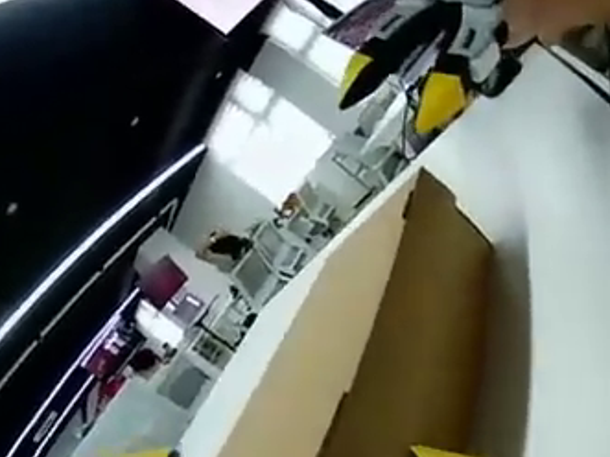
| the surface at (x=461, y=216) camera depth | 31.9 cm |
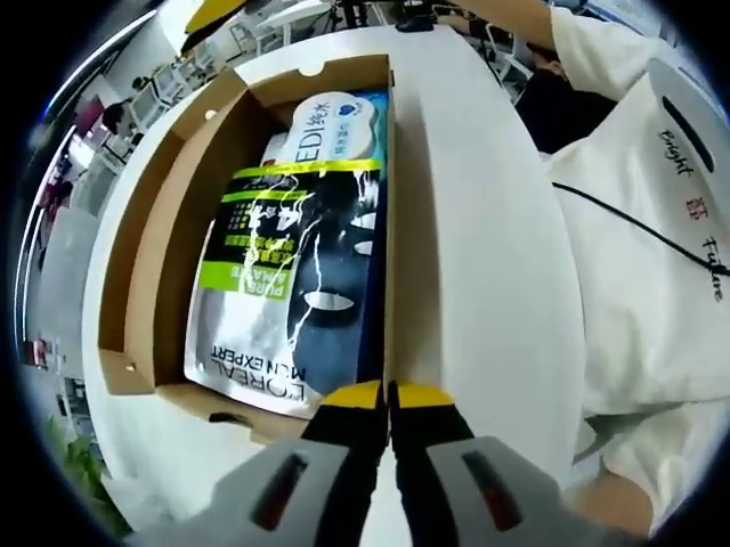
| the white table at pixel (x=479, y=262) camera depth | 18.2 cm |
